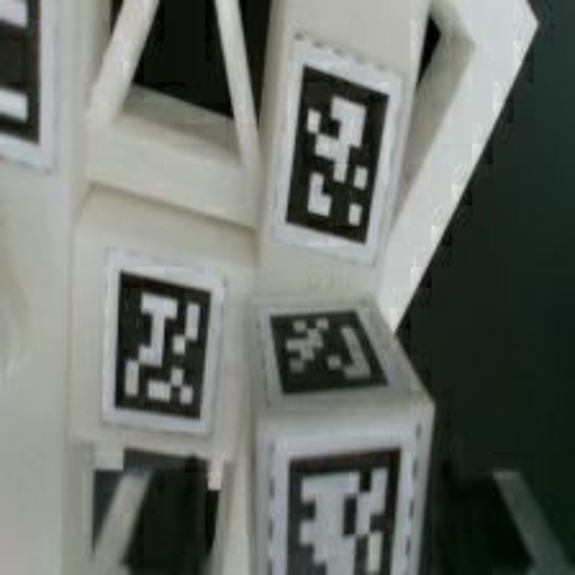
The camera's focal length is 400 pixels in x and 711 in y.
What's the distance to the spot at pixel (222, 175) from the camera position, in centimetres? 9.0
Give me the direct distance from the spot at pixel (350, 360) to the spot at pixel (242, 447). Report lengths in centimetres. 3.5
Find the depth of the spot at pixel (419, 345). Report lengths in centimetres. 22.2
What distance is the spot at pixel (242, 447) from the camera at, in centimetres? 9.7
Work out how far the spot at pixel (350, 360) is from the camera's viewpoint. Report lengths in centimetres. 7.4
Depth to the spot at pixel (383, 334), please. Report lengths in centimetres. 8.0
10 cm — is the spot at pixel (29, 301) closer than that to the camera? yes
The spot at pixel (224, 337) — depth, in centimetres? 9.1
